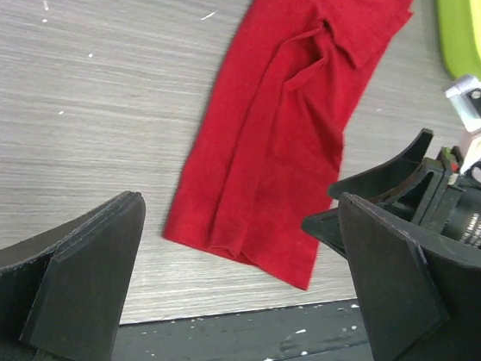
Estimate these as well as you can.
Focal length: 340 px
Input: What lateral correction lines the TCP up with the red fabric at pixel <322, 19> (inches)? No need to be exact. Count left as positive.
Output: -5
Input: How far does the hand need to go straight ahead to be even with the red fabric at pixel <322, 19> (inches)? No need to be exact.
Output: 16
